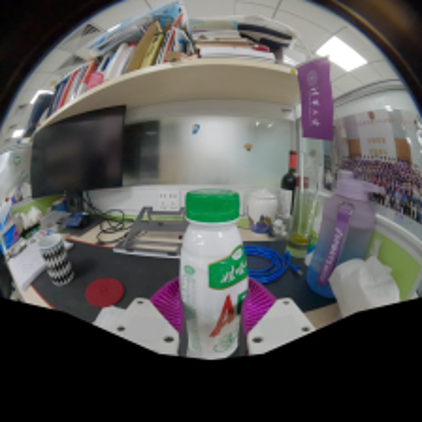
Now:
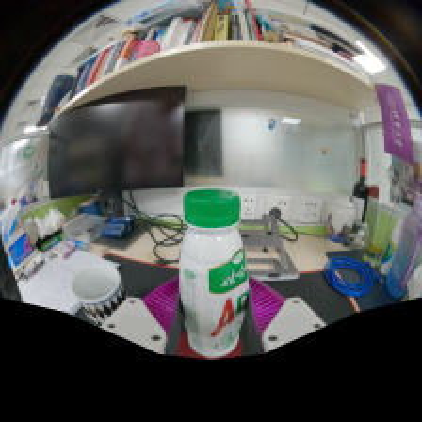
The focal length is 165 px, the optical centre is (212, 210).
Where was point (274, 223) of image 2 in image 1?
hidden
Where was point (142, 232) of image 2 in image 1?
[95, 224]
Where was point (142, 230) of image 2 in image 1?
[95, 222]
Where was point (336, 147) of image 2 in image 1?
[263, 143]
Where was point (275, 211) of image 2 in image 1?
hidden
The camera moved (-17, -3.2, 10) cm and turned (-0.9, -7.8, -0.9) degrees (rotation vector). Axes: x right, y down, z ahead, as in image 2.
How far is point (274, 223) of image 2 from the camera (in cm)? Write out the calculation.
Match in image 1: hidden, so can't triangulate
Depth ≈ 43.0 cm
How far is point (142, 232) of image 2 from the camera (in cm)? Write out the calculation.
Match in image 1: (95, 224)
Lens distortion: too large to triangulate
Depth ≈ 51.6 cm
